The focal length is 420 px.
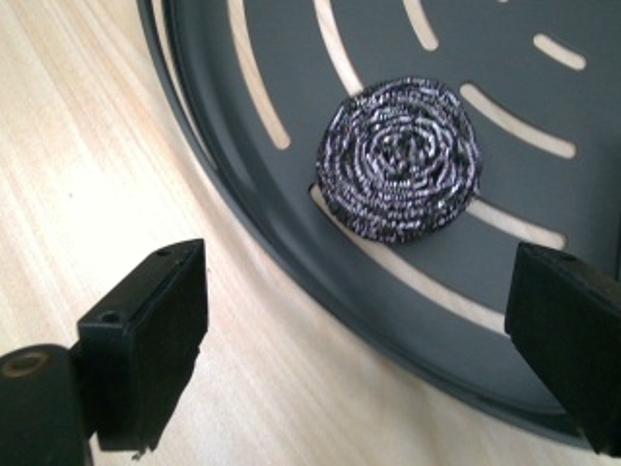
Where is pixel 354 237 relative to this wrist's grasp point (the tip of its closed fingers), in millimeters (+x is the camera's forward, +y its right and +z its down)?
(69, 9, -4)

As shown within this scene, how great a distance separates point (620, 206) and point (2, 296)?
0.27 metres

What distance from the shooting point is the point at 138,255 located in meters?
0.19

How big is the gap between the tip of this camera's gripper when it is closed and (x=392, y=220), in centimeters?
4.0

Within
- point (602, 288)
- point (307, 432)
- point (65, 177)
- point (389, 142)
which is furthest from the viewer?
point (65, 177)

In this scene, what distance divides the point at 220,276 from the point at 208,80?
0.292 ft

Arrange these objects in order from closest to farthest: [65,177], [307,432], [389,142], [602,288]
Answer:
[602,288] → [389,142] → [307,432] → [65,177]

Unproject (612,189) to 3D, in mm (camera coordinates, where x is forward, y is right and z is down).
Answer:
(177, 129, -19)

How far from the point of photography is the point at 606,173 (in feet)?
0.58

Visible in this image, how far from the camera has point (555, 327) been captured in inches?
3.11

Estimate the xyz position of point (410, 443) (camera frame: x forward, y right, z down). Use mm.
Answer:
(170, 40, 85)

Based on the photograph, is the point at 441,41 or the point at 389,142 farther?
the point at 441,41

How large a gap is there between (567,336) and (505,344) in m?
0.10

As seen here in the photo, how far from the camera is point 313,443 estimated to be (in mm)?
172

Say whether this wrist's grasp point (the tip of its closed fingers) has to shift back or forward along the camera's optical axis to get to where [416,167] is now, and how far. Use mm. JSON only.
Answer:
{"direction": "forward", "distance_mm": 30}

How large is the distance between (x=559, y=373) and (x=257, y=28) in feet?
0.60

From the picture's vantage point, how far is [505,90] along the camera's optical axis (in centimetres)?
18.5

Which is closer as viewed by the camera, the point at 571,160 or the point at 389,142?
the point at 389,142

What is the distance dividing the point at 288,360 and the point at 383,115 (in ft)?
0.34

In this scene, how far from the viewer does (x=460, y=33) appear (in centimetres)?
19.0

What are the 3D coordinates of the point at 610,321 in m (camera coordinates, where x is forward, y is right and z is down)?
(0.065, 0.047, 0.014)

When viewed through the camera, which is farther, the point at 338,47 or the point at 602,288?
the point at 338,47

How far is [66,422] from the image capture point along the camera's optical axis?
0.05 m

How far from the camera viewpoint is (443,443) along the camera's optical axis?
6.64 inches

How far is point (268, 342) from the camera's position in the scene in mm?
178

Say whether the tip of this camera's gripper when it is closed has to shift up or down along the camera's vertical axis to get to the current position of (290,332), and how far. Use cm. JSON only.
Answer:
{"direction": "down", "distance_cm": 3.6}

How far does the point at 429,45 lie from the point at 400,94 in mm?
59
